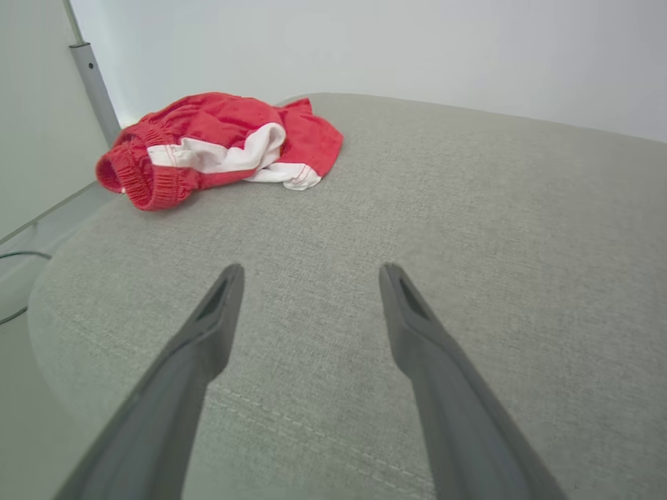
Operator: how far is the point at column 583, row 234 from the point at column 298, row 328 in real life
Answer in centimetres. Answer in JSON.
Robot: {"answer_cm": 20.5}
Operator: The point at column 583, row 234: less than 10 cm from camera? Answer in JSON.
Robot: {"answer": false}
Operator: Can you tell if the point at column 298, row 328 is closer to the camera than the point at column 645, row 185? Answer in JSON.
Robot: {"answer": true}
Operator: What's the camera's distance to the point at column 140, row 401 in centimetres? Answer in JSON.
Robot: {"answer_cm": 6.0}
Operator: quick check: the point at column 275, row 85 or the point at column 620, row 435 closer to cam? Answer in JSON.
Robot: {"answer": "point at column 620, row 435"}
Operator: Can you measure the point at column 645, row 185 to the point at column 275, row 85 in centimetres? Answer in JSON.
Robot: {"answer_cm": 61.9}
